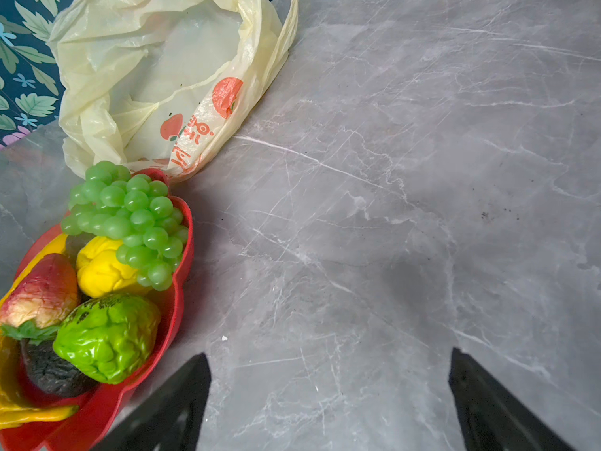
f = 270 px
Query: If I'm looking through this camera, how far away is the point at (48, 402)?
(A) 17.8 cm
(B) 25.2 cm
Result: B
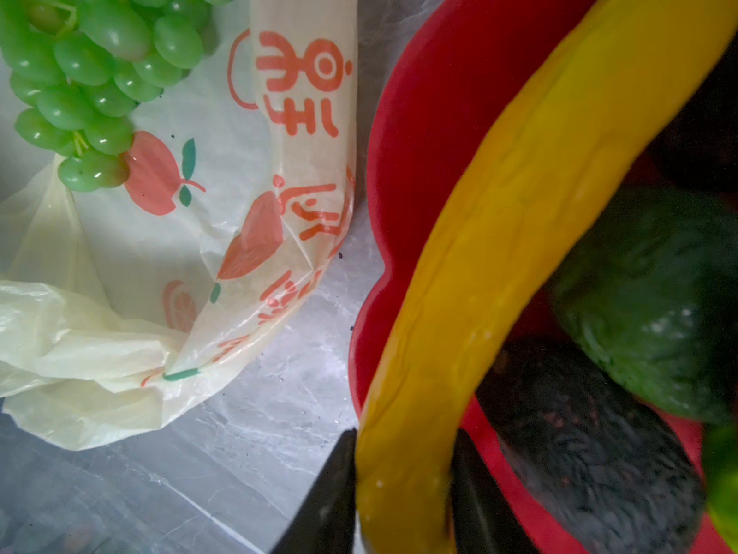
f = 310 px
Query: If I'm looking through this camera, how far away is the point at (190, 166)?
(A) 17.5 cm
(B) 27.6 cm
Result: A
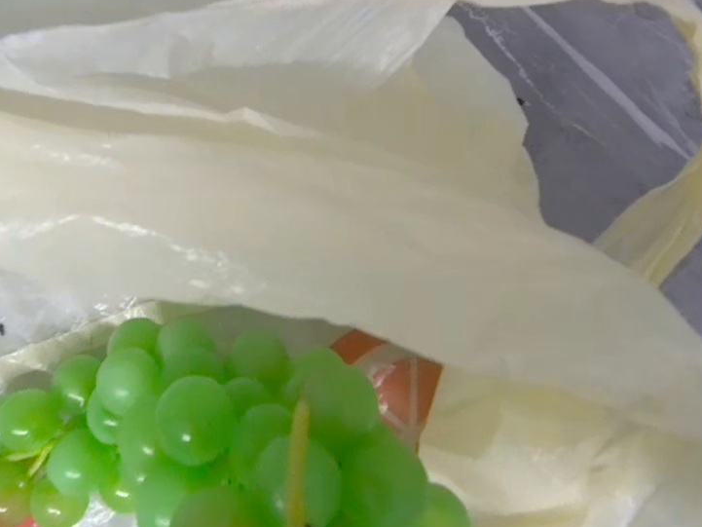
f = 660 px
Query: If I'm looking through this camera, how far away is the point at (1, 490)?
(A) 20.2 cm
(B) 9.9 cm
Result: A
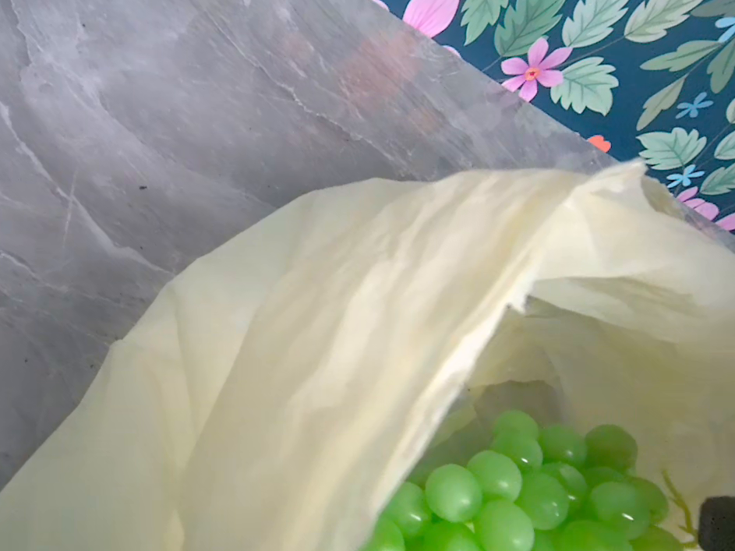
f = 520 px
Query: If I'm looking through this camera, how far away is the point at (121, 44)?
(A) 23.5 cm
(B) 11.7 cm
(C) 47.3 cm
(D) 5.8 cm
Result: A
